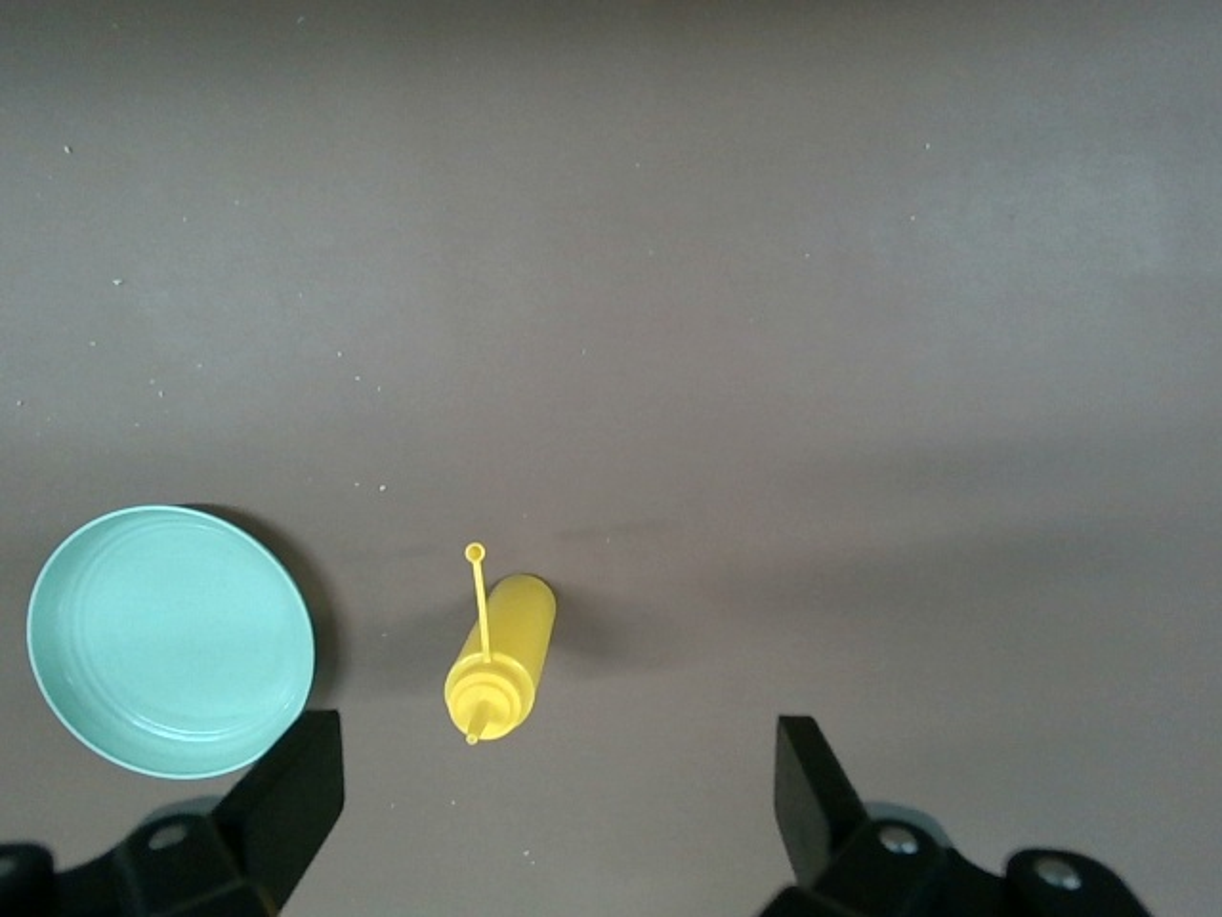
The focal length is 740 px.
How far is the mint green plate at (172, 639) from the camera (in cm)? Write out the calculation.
Physical size ≈ 19.1 cm
Opposite edges: (76, 735), (262, 549)
Size in pixels = √((262 - 76)² + (735 - 549)²) = 263 px
Depth = focal length × physical size / size in pixels = 740 × 19.1 / 263 = 53.7 cm
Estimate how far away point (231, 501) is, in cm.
51.6
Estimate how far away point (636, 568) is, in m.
0.519
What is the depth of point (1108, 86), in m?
0.469
